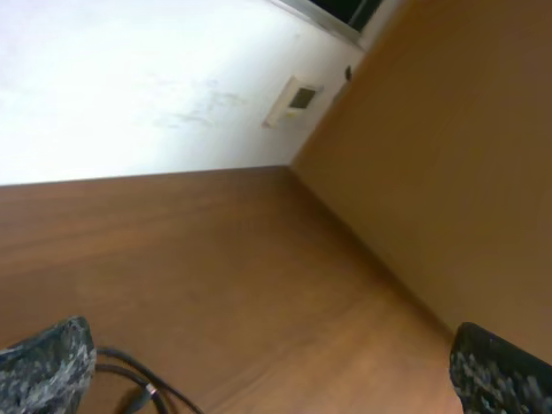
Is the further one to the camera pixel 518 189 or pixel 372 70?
pixel 372 70

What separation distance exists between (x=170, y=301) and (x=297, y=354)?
21.2 cm

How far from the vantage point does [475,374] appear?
85mm

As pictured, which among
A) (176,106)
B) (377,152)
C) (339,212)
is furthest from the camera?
(339,212)

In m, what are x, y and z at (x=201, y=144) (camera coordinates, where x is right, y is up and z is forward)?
(-0.150, 0.127, 0.760)

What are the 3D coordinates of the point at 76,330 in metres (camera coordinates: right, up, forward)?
(-0.046, -0.029, 0.087)

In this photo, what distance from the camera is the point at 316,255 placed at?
2.710 feet

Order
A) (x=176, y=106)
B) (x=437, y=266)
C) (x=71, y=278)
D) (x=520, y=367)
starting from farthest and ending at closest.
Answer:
(x=437, y=266) > (x=176, y=106) > (x=71, y=278) > (x=520, y=367)

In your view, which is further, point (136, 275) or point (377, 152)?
point (377, 152)

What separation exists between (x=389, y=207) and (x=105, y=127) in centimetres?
69.4

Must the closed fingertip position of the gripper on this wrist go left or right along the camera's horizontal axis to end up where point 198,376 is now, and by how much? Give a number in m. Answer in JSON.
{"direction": "left", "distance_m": 0.097}

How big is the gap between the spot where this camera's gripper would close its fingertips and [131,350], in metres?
0.414

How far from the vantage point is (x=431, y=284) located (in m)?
0.924

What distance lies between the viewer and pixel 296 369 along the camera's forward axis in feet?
1.827

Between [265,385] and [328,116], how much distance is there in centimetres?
74.9

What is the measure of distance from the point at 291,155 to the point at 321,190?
0.132 m

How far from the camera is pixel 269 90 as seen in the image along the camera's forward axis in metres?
0.779

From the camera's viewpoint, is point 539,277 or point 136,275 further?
point 539,277

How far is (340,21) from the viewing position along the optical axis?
870mm

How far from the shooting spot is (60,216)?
53.4cm

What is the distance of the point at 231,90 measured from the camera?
2.297ft

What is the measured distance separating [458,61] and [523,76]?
0.139 m

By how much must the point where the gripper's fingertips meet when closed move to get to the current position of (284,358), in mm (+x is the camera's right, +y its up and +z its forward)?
(13, -194, 466)

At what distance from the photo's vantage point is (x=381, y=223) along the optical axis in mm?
984

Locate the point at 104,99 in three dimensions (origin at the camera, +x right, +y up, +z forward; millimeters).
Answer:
(-244, 153, 530)

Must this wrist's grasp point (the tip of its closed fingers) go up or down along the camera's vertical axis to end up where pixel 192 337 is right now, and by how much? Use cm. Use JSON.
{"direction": "down", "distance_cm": 14.2}

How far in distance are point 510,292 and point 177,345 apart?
2.419 feet
